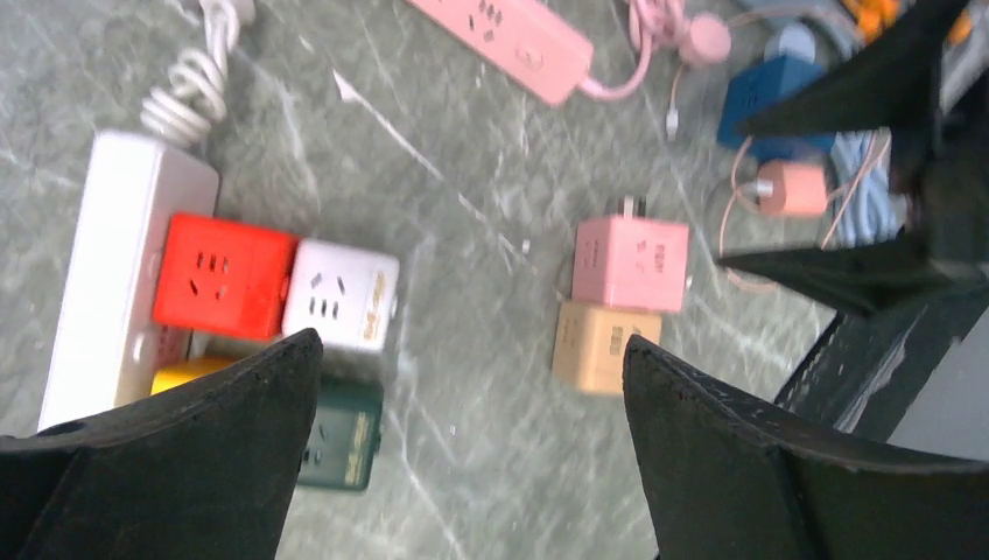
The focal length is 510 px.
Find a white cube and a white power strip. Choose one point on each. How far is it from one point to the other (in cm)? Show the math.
White cube: at (341, 295), depth: about 28.3 cm
White power strip: at (106, 281), depth: about 23.5 cm
Offset in the image plane: about 9.7 cm
Depth offset = 28.3 - 23.5 = 4.8 cm
Straight-line distance = sqrt(offset in the image plane^2 + depth offset^2) = sqrt(9.7^2 + 4.8^2) = 10.8 cm
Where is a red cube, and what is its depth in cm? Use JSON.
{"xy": [223, 277], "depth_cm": 26.1}
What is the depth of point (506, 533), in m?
0.375
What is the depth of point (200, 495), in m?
0.086
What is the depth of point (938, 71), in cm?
22.1
